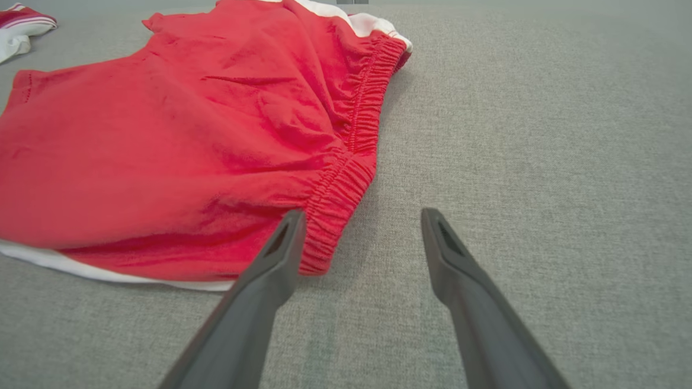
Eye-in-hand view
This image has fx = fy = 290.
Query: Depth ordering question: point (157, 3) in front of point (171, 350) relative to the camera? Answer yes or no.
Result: no
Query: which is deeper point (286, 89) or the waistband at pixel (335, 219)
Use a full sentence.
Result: Comparing point (286, 89) with the waistband at pixel (335, 219), the object at greater depth is point (286, 89).
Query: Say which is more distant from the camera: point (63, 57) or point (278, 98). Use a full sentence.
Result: Depth comparison of point (63, 57) and point (278, 98): the farther is point (63, 57).
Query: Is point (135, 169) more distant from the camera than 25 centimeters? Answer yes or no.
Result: no
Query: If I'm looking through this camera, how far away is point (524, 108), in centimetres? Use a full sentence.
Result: Point (524, 108) is at a depth of 18.7 centimeters.
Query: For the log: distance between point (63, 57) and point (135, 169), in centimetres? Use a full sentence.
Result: The real-world distance between point (63, 57) and point (135, 169) is approximately 23.7 centimeters.
